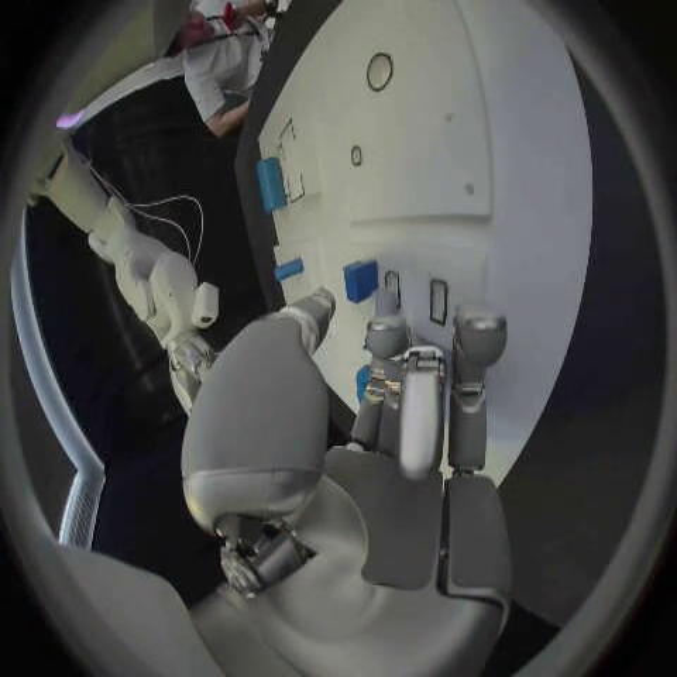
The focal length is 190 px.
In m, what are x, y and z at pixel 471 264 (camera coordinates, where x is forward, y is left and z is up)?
(0.086, -0.069, 0.031)

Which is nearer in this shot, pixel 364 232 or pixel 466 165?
pixel 466 165

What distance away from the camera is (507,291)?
3.02 inches

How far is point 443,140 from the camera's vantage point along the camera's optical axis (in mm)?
69

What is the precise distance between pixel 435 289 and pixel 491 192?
57 mm

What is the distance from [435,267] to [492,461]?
0.13 meters

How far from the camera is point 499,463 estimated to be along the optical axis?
10.9cm

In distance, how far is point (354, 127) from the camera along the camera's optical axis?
105mm

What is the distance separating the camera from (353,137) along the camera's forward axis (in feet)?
0.36

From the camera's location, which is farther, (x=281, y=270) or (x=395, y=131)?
(x=281, y=270)

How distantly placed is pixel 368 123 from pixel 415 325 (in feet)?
0.39

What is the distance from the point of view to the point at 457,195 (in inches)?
2.99

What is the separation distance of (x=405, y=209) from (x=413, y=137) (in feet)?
0.12

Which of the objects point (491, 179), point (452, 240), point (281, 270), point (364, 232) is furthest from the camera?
point (281, 270)

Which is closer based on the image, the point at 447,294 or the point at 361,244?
the point at 447,294

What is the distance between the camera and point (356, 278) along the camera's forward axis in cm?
13.2

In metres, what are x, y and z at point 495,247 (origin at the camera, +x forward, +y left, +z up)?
(0.074, -0.078, 0.037)

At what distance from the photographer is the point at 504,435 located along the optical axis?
101 mm

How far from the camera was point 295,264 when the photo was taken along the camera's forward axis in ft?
0.80

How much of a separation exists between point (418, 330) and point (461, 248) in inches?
2.26

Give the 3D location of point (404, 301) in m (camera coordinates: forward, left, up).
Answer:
(0.135, -0.045, 0.021)

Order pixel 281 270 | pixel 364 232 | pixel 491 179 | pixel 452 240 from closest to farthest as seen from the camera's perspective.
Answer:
pixel 491 179
pixel 452 240
pixel 364 232
pixel 281 270

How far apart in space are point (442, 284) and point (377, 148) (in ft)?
0.27
